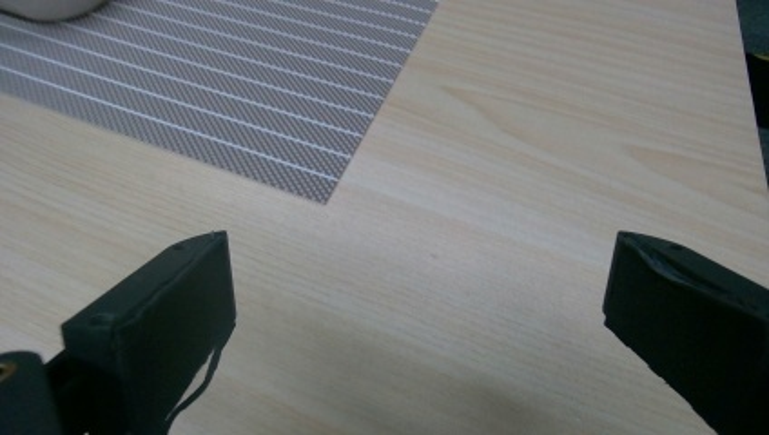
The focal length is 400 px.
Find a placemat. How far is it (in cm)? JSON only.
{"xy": [242, 82], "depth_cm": 18.6}
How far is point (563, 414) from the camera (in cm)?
11.7
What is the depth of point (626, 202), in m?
0.159
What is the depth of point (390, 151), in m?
0.167
